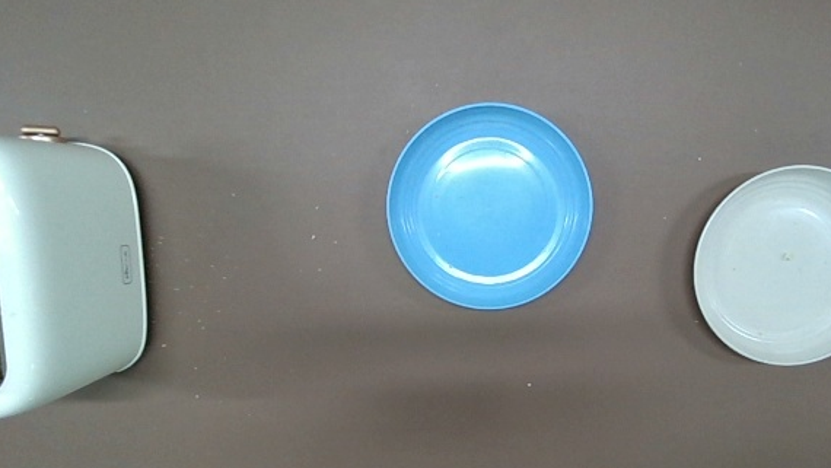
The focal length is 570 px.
nearer the camera, the blue plate or the white toaster: The white toaster
width of the blue plate in scene: 20.0 cm
